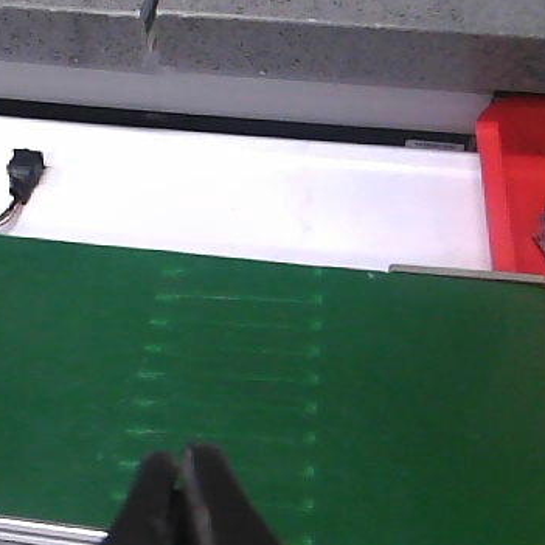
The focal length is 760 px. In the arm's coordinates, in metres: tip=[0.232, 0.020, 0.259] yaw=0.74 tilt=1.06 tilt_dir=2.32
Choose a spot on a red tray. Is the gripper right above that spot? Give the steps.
Red tray: pixel (527, 314)
Spot straight below the gripper: below the picture
Gap right in the picture ~ 0.151 m
Gap up in the picture ~ 0.170 m
Picture right, in the arm's axes = (cos(yaw), sin(yaw)) = (cos(0.74), sin(0.74)) = (0.738, 0.674)
Picture up, in the arm's axes = (-sin(yaw), cos(yaw)) = (-0.674, 0.738)
Move = gap right * picture right + gap up * picture up = 0.151 * (0.738, 0.674) + 0.170 * (-0.674, 0.738) = (-0.003, 0.227) m
Target = tip + move = (0.232, 0.020) + (-0.003, 0.227) = (0.229, 0.247) m
Length of the move = sqrt((-0.003)**2 + 0.227**2) = 0.227 m
Lined up (within 0.02 m)? 0.227 >= 0.02, so no
